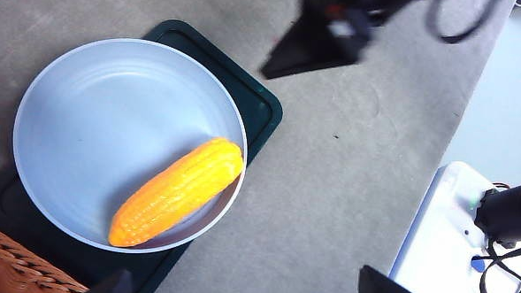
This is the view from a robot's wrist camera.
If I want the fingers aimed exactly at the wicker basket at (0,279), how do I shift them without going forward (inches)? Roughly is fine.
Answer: left by 7 inches, down by 4 inches
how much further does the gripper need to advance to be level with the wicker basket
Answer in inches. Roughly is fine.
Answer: 6 inches
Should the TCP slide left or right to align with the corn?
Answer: left
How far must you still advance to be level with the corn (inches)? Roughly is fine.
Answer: 9 inches
